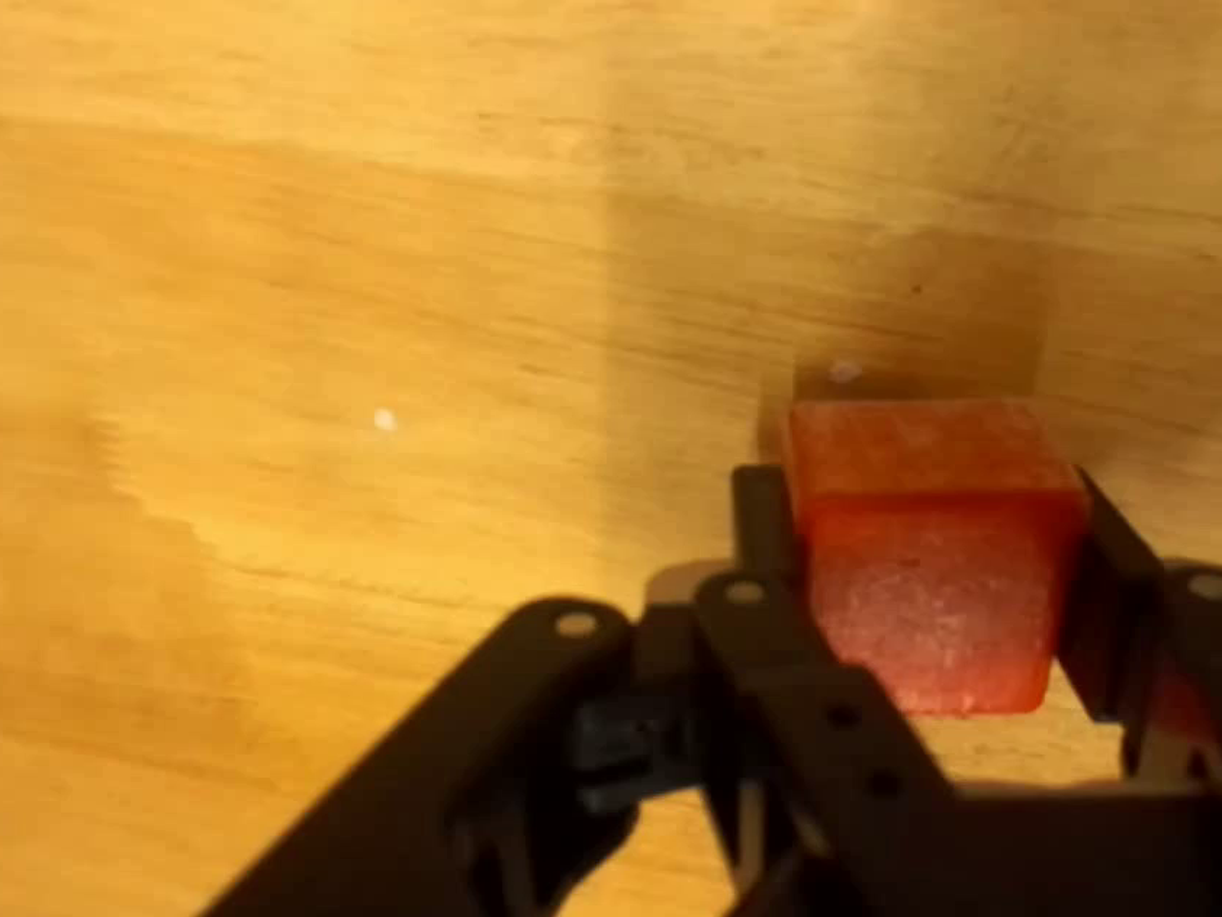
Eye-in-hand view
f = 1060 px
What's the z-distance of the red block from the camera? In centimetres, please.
Approximately 13.4 centimeters.

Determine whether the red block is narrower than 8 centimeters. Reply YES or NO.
YES.

